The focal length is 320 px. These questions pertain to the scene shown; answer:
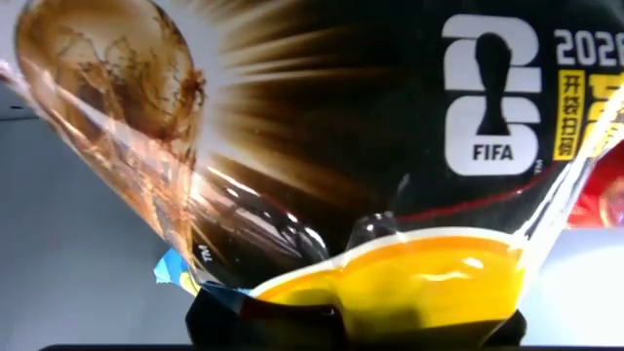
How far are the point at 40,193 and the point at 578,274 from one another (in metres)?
0.365

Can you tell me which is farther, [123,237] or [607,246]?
[607,246]

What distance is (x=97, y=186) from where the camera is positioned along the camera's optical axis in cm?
19.1

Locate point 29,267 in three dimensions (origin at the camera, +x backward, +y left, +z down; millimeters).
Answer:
(-177, 158, 49)

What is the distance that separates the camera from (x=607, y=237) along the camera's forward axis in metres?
0.250

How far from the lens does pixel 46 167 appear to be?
0.187m

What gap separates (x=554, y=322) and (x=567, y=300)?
0.020 m

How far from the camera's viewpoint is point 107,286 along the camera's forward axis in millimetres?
183

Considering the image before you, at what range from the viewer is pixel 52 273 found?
0.179 metres

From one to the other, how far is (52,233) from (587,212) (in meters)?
0.356

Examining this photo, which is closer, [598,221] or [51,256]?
[51,256]

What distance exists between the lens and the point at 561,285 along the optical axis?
234mm

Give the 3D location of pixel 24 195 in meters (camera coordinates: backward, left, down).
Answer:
(-0.183, 0.166, 0.009)

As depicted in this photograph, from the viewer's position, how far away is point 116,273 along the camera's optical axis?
0.184 meters

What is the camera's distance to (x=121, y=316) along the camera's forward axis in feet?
0.594

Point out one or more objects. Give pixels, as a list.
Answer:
- glossy black chip bag (322, 146)

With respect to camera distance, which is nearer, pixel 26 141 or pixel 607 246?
pixel 26 141

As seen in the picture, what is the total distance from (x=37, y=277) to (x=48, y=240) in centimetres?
2.0
